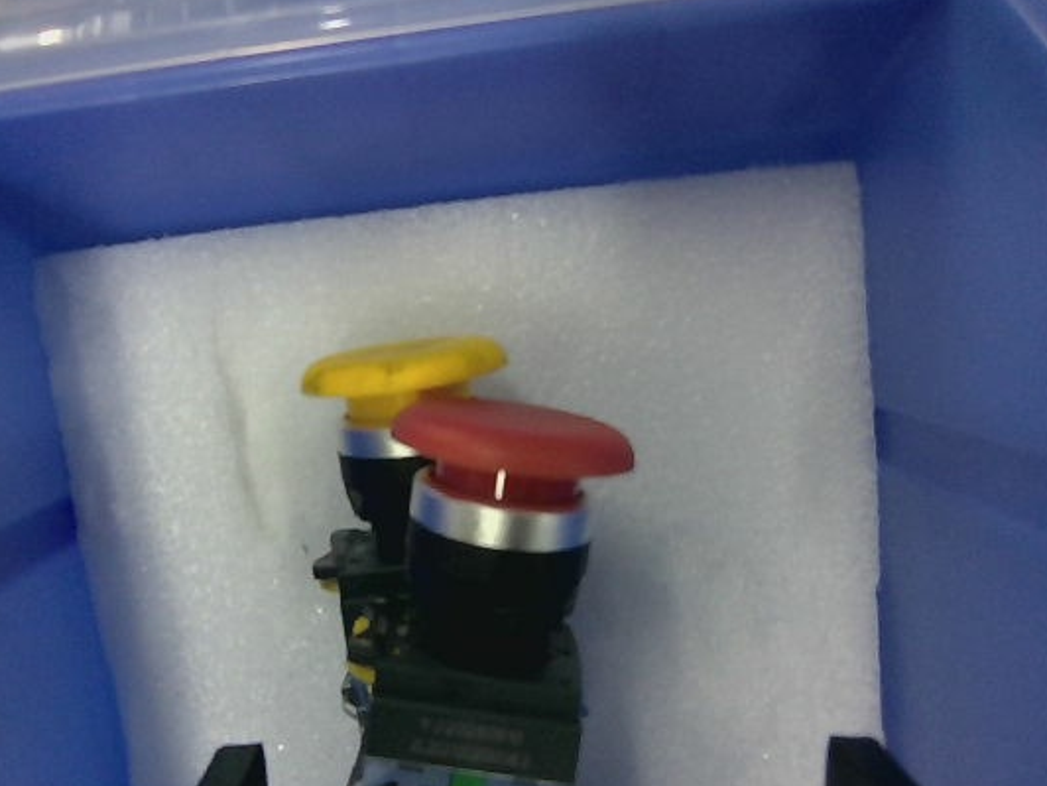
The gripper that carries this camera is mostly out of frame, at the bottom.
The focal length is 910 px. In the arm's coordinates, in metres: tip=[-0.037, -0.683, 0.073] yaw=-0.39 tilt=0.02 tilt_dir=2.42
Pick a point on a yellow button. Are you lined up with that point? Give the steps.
Yellow button: at (380, 381)
Going straight down, the gripper lands at: (538, 762)
Offset right in the picture ≈ -0.026 m
Offset up in the picture ≈ 0.067 m
Picture right, in the arm's axes = (cos(yaw), sin(yaw)) = (cos(-0.39), sin(-0.39)) = (0.925, -0.380)
Picture up, in the arm's axes = (-sin(yaw), cos(yaw)) = (0.380, 0.925)
Move = offset right × picture right + offset up × picture up = -0.026 × (0.925, -0.380) + 0.067 × (0.380, 0.925) = (0.001, 0.072) m
Goal = tip + move = (-0.037, -0.683) + (0.001, 0.072) = (-0.036, -0.611) m
Distance to move = √(0.001² + 0.072²) = 0.072 m
Lined up (within 0.02 m)? 0.072 ≥ 0.02, so no
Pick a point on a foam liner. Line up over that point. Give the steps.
Foam liner: at (687, 312)
Going straight down, the gripper lands at: (538, 762)
Offset right in the picture ≈ 0.034 m
Offset up in the picture ≈ 0.079 m
Picture right, in the arm's axes = (cos(yaw), sin(yaw)) = (cos(-0.39), sin(-0.39)) = (0.925, -0.380)
Picture up, in the arm's axes = (-sin(yaw), cos(yaw)) = (0.380, 0.925)
Move = offset right × picture right + offset up × picture up = 0.034 × (0.925, -0.380) + 0.079 × (0.380, 0.925) = (0.061, 0.060) m
Goal = tip + move = (-0.037, -0.683) + (0.061, 0.060) = (0.024, -0.623) m
Distance to move = √(0.061² + 0.060²) = 0.086 m
Lined up before moving (within 0.02 m)? 0.086 ≥ 0.02, so no
